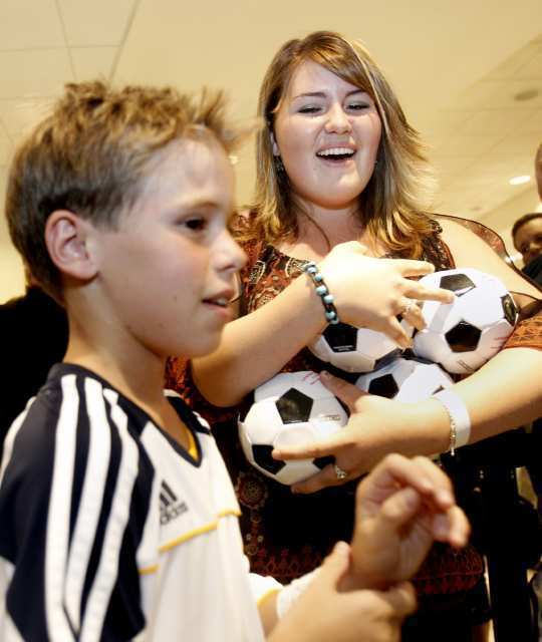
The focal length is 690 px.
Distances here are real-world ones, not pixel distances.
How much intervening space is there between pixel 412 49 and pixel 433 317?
3.12 meters

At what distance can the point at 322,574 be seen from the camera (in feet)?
2.08

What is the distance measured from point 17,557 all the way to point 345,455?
516mm

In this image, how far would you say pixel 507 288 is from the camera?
118cm

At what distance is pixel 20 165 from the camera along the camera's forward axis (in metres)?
0.70

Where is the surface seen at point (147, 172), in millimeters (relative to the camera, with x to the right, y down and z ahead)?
(-118, -142, 659)

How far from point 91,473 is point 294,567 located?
0.60 meters

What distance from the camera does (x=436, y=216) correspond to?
1.30m

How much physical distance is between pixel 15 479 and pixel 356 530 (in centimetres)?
28

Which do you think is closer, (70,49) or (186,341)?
(186,341)

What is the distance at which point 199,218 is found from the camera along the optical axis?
0.68m

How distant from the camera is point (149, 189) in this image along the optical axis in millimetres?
657

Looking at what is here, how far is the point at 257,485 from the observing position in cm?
110

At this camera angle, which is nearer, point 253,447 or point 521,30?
point 253,447

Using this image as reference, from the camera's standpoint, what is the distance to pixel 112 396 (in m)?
0.62

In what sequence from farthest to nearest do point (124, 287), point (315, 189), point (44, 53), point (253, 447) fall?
point (44, 53), point (315, 189), point (253, 447), point (124, 287)

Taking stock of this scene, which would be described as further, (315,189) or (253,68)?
(253,68)

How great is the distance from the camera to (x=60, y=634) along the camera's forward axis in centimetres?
50

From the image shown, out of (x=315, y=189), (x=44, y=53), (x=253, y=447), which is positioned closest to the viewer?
(x=253, y=447)

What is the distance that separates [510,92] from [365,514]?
4.88 metres

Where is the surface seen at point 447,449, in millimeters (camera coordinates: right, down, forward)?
(248, 181, 974)

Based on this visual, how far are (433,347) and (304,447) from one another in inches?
11.1

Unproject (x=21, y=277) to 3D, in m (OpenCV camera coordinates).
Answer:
(-2.44, -0.43, 6.79)
